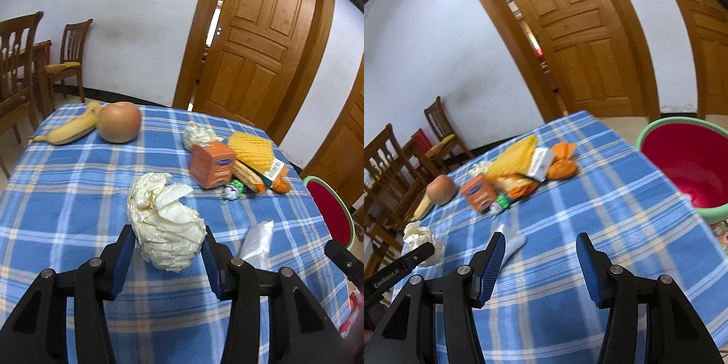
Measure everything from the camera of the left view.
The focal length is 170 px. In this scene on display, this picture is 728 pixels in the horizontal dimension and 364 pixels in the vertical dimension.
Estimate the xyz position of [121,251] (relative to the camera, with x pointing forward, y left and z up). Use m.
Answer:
(0.083, 0.032, -0.037)

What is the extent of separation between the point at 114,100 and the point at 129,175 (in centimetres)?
163.0

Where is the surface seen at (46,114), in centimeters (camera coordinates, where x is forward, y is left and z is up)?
(91.1, 99.9, 52.0)

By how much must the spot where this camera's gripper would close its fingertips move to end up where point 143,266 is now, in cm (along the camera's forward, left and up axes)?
(1.8, 2.6, -4.4)

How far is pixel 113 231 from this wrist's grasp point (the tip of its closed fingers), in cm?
7.0

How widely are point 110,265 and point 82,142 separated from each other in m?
0.235

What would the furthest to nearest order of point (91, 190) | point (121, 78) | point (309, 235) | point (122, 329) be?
point (121, 78) → point (309, 235) → point (91, 190) → point (122, 329)

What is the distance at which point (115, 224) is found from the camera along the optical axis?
0.552 feet

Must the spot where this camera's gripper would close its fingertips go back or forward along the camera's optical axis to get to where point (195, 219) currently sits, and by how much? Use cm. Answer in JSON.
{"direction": "back", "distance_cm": 2.9}

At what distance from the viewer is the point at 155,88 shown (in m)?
1.329

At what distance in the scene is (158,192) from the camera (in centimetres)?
10.1

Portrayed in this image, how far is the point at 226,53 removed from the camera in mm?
1206

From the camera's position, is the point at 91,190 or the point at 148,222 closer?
the point at 148,222

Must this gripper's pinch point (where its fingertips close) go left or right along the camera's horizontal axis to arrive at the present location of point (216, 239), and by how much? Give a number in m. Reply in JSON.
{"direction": "right", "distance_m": 0.051}

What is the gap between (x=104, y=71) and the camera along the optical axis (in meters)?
1.293

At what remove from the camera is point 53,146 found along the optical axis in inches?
8.61

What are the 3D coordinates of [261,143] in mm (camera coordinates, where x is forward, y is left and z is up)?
(268, -138, 65)

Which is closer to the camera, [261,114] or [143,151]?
[143,151]

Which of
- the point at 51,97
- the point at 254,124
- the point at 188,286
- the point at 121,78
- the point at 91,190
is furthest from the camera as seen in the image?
the point at 254,124

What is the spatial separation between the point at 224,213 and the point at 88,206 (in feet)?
0.550

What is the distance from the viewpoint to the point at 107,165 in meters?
0.221

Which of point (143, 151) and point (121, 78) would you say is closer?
point (143, 151)

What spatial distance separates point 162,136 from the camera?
0.302 m

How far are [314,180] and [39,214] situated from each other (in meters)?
0.611

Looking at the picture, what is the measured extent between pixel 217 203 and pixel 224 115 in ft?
5.132

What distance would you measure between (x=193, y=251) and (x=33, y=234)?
169mm

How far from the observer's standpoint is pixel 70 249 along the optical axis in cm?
13.4
